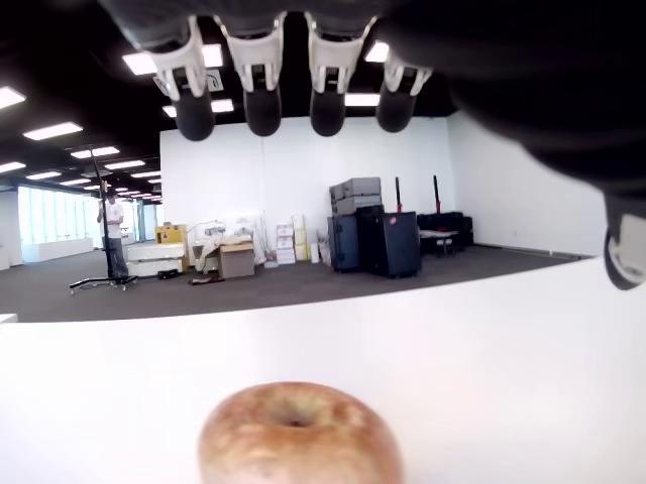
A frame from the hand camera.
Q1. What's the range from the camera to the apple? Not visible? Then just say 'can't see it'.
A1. 12.9 cm

